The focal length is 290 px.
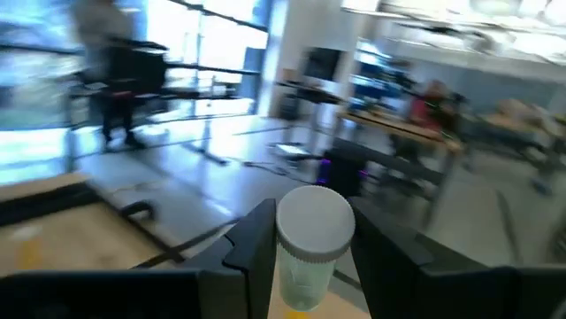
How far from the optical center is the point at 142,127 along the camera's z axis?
11.620 feet

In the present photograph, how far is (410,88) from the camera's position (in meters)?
3.388

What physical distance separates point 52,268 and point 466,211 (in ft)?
11.810

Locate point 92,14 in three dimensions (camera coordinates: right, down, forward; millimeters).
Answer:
(-1780, -1307, 2563)

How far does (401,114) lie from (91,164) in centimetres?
319.7

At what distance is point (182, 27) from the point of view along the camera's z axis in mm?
3430

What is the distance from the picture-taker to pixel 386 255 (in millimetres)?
72

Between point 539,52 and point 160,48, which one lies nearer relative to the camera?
point 160,48

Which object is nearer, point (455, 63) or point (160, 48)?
point (160, 48)

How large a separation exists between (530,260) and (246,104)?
12.888 feet

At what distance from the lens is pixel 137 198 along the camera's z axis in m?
2.314

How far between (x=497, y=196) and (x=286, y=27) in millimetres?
3697

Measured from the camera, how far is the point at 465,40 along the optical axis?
364.2cm

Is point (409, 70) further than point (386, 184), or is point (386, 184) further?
point (409, 70)

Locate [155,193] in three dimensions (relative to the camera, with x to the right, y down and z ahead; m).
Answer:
(-1.136, 0.289, 2.422)

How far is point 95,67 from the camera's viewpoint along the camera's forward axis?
2.071m

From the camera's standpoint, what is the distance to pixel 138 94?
2.217 m
